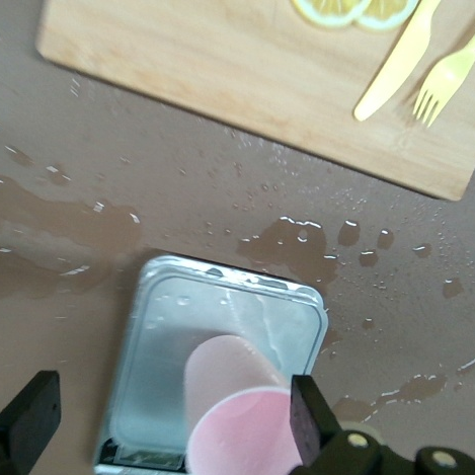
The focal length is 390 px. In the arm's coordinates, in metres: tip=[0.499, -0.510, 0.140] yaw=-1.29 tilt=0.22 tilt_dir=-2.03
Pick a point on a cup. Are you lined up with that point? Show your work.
Cup: pixel (241, 441)
Where the gripper would land: (159, 300)
Gap right in the image ≈ 0.037 m
Gap up in the image ≈ -0.052 m
Image right, in the arm's axes = (cos(yaw), sin(yaw)) = (cos(-1.29), sin(-1.29)) = (0.277, -0.961)
Image up, in the arm's axes = (-sin(yaw), cos(yaw)) = (0.961, 0.277)
Move = gap right · image right + gap up · image up = 0.037 · (0.277, -0.961) + (-0.052) · (0.961, 0.277) = (-0.040, -0.050) m
Goal = tip + move = (0.499, -0.510) + (-0.040, -0.050) = (0.459, -0.560) m
Distance to move = √((-0.040)² + (-0.050)²) = 0.064 m
Lined up (within 0.02 m)? 0.064 ≥ 0.02, so no
